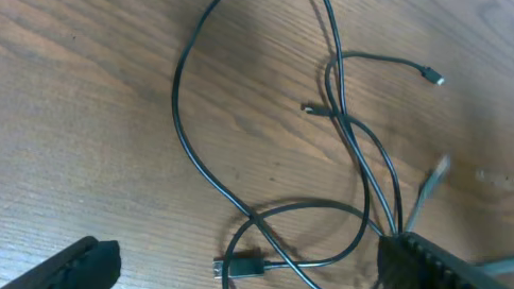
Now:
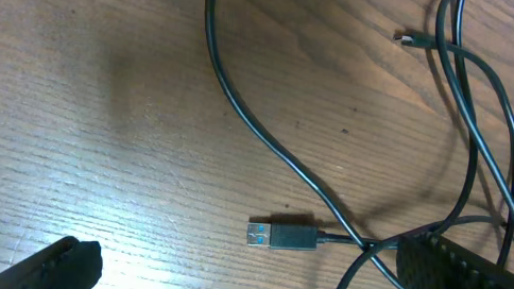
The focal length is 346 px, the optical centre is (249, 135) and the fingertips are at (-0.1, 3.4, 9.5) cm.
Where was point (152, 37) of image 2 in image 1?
[137, 122]
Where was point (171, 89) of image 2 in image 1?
[150, 155]
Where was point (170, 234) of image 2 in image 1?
[149, 259]
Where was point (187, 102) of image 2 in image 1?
[161, 163]
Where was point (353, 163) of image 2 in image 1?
[280, 202]
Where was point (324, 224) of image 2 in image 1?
[268, 255]
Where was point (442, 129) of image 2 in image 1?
[343, 175]
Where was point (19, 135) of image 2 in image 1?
[46, 190]
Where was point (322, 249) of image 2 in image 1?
[268, 274]
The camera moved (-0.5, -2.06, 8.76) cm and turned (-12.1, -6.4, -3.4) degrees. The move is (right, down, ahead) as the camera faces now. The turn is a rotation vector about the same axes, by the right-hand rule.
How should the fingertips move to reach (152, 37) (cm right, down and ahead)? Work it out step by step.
Match in image 1: (137, 122)
Lens distortion: small
With the camera's turn undone = (137, 122) rotated by (12.1, 6.4, 3.4) degrees = (179, 43)
Disparity in x = 179 - 152 = 27 px
Pixels from centre = 179 - 249 = -70 px
Depth = (focal length * move right - pixels from centre * move ahead) / disparity = (346 * (-0.5) - (-70) * 8.76) / 27 = (-173 - (-613.2)) / 27 = 440.2 / 27 = 16.3 cm
Right of the camera = (x - centre x) * depth / focal length = (152 - 249) * 16.3 / 346 = -4.6 cm
Down from the camera = (y - centre y) * depth / focal length = (37 - 135) * 16.3 / 346 = -4.6 cm
From the fingertips = (right, down, depth) - fingertips = (-4.6, -4.6, 16.3) - (-0.1, 3.4, 9.5) = (-4.5, -8.0, 6.8) cm
Between the fingers? no
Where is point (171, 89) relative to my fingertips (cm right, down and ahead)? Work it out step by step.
Match in image 1: (150, 155)
Lens distortion: small
With the camera's turn undone = (150, 155) rotated by (12.1, 6.4, 3.4) degrees = (191, 77)
Disparity in x = 191 - 171 = 20 px
Pixels from centre = 191 - 249 = -58 px
Depth = (focal length * move right - pixels from centre * move ahead) / disparity = (346 * (-0.5) - (-58) * 8.76) / 20 = (-173 - (-508.08)) / 20 = 335.08 / 20 = 16.8 cm
Right of the camera = (x - centre x) * depth / focal length = (171 - 249) * 16.8 / 346 = -3.8 cm
Down from the camera = (y - centre y) * depth / focal length = (89 - 135) * 16.8 / 346 = -2.2 cm
From the fingertips = (right, down, depth) - fingertips = (-3.8, -2.2, 16.8) - (-0.1, 3.4, 9.5) = (-3.7, -5.6, 7.3) cm
Between the fingers? no
